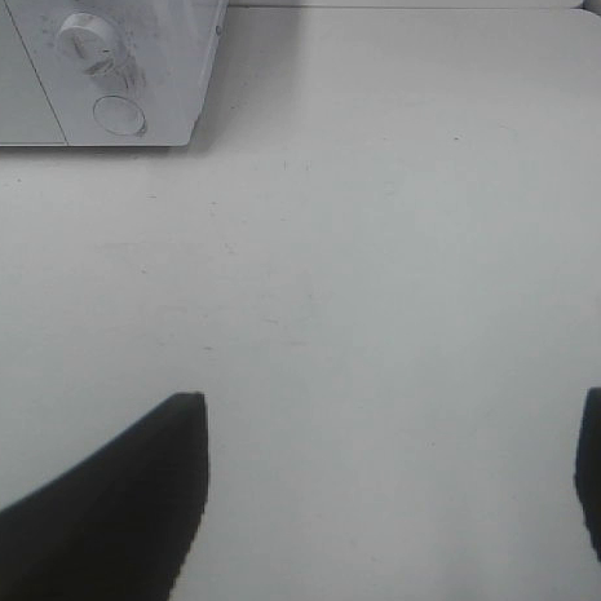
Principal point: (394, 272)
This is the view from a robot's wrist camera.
What would the coordinates of the round button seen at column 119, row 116 be in the camera's reference frame (x right, y up, z backward), in centimeters?
=> -20.5, 11.4, -48.6
